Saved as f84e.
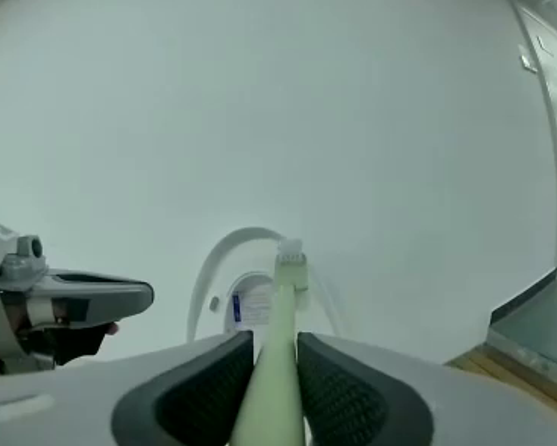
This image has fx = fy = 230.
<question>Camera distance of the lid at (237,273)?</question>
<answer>That's 601 millimeters.</answer>
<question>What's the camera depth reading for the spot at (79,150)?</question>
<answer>It's about 581 millimeters away.</answer>
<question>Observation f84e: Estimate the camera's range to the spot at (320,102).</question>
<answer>It's about 667 millimeters away.</answer>
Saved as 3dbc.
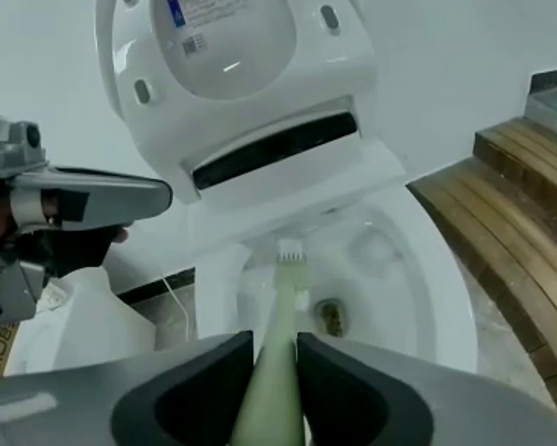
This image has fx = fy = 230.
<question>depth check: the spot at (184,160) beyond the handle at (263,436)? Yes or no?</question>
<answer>yes</answer>
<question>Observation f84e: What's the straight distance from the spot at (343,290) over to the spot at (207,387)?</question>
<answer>About 714 millimeters apart.</answer>
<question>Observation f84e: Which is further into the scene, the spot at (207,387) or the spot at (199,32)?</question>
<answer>the spot at (199,32)</answer>
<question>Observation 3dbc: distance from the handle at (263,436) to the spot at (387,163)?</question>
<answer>About 409 millimeters.</answer>
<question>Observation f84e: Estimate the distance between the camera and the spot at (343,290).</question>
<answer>723 millimeters or so.</answer>
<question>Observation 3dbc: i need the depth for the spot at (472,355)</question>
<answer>179 millimeters from the camera.</answer>
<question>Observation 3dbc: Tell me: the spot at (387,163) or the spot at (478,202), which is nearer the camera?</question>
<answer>The spot at (387,163) is closer to the camera.</answer>
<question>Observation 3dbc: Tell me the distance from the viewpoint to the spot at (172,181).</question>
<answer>About 367 millimeters from the camera.</answer>
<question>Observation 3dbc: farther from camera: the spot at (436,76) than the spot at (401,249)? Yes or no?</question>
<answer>yes</answer>
